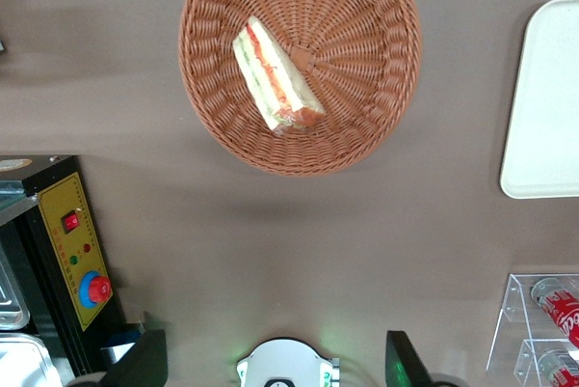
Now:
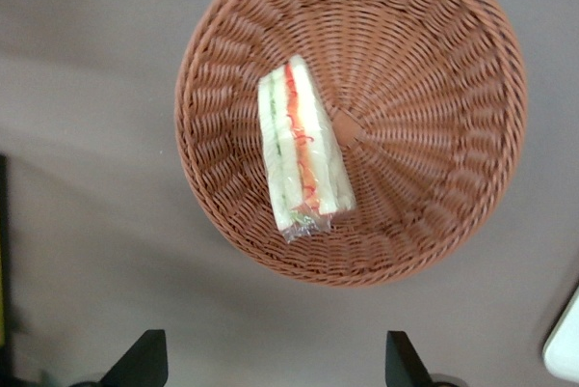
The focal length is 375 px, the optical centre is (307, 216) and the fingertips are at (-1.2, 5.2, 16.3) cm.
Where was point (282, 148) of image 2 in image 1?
[259, 79]
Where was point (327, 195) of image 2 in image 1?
[294, 98]
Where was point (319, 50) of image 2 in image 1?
[266, 8]
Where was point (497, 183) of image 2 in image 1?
[412, 61]
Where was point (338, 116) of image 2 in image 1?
[293, 51]
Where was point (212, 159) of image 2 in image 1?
[217, 109]
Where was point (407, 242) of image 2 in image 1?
[369, 126]
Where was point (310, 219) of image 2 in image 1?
[290, 116]
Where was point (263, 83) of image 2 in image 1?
[235, 43]
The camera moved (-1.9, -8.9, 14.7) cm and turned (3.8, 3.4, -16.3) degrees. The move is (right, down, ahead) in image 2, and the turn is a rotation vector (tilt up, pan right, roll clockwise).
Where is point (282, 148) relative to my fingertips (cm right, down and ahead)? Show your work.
Match in image 1: (259, 79)
Lens distortion: small
With the camera's turn undone = (259, 79) rotated by (-3.8, -3.4, 16.3) degrees = (274, 95)
Parallax in y = 95 - 148 = -53 px
Pixels from centre = 95 - 216 = -121 px
Depth = (focal length * move down - pixels from centre * move ahead) / parallax = (375 * (-8.9) - (-121) * 14.7) / (-53) = (-3337.5 - (-1778.7)) / (-53) = -1558.8 / (-53) = 29.4 cm
Right of the camera = (x - centre x) * depth / focal length = (282 - 307) * 29.4 / 375 = -2.0 cm
Down from the camera = (y - centre y) * depth / focal length = (148 - 216) * 29.4 / 375 = -5.3 cm
Offset = (right, down, depth) - fingertips = (-2.0, -5.3, 29.4) - (-1.2, 5.2, 16.3) = (-0.8, -10.5, 13.1) cm
Between the fingers? no
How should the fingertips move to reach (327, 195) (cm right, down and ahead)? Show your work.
Match in image 1: (294, 98)
Lens distortion: small
With the camera's turn undone = (294, 98) rotated by (-3.8, -3.4, 16.3) degrees = (302, 122)
Parallax in y = 122 - 195 = -73 px
Pixels from centre = 122 - 216 = -94 px
Depth = (focal length * move down - pixels from centre * move ahead) / parallax = (375 * (-8.9) - (-94) * 14.7) / (-73) = (-3337.5 - (-1381.8)) / (-73) = -1955.7 / (-73) = 26.8 cm
Right of the camera = (x - centre x) * depth / focal length = (327 - 307) * 26.8 / 375 = 1.4 cm
Down from the camera = (y - centre y) * depth / focal length = (195 - 216) * 26.8 / 375 = -1.5 cm
Offset = (right, down, depth) - fingertips = (1.4, -1.5, 26.8) - (-1.2, 5.2, 16.3) = (2.6, -6.7, 10.5) cm
Between the fingers? no
